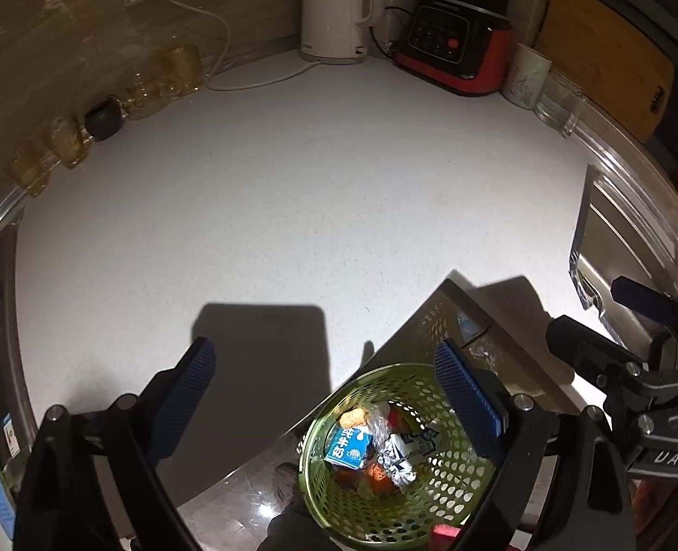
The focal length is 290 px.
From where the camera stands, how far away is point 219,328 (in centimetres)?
20.3

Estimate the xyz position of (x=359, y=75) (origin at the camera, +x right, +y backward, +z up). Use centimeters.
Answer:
(4.4, -44.6, 37.4)

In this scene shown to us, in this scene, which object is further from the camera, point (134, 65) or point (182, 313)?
point (134, 65)

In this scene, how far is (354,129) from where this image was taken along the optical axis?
34.0 cm

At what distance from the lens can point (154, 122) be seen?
0.355 metres

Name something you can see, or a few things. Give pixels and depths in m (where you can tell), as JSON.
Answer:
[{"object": "clear glass", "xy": [560, 107]}, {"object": "white countertop", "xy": [283, 206], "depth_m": 0.266}, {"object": "patterned cup", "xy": [525, 77], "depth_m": 0.390}, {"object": "white kettle", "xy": [335, 11]}]

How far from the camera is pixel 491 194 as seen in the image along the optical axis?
29.6 cm

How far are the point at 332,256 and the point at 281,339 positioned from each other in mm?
81

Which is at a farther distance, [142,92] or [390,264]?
[142,92]

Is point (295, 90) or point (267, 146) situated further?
point (295, 90)

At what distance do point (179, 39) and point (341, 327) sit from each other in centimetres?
58.3

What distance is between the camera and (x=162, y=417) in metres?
0.065

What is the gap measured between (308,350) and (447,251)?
0.492 ft

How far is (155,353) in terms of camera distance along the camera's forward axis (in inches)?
7.34

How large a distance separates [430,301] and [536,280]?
0.127 meters

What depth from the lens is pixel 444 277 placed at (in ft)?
0.776

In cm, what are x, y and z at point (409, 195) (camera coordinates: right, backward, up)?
(7.3, -28.2, 8.1)

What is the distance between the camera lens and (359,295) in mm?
224
